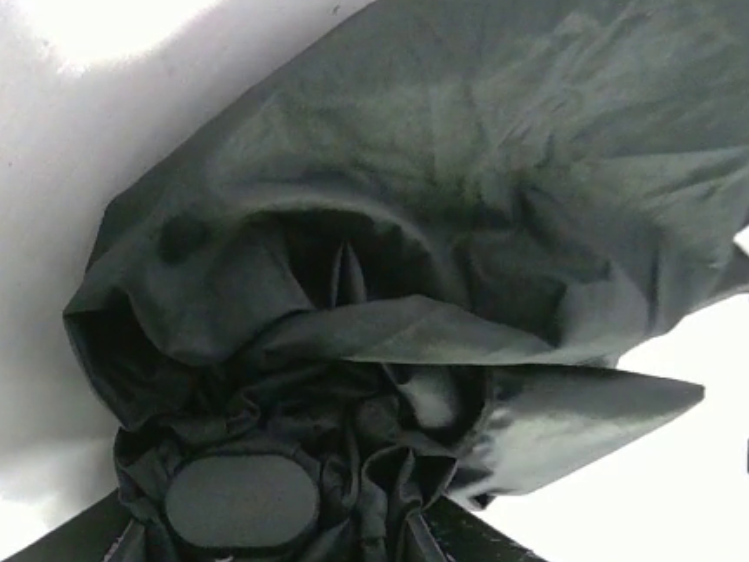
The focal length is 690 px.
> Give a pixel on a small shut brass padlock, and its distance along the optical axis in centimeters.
I can't answer that: there isn't a small shut brass padlock in the photo.
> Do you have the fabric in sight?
yes
